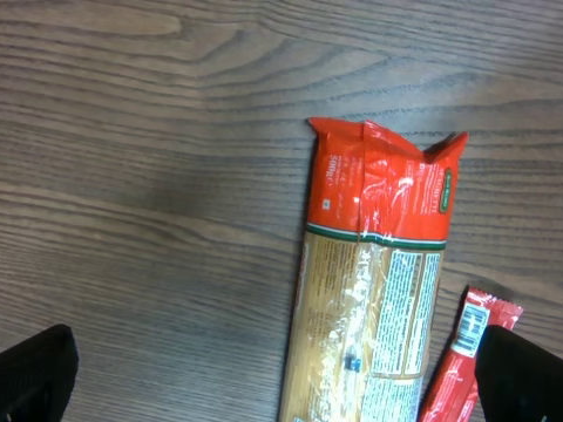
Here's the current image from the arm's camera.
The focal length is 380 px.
The fingertips would come level with the red stick sachet seen at [453, 393] after a forward move of 10.0 cm.
The lateral offset of the red stick sachet seen at [453, 393] from the gripper fingertips is 12.0 cm to the right.
